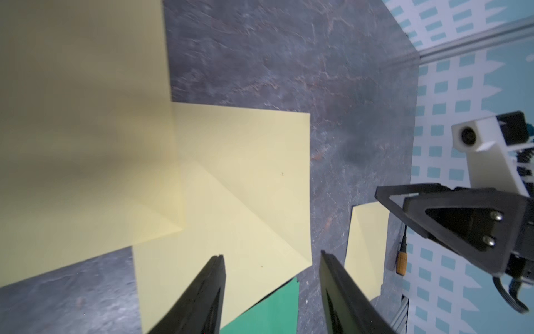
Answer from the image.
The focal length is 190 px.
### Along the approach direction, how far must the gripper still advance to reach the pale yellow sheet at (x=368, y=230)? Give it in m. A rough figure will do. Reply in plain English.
That'd be 0.21 m.

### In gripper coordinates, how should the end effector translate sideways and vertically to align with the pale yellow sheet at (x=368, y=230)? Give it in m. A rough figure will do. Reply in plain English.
Go 0.20 m right and 0.20 m down.

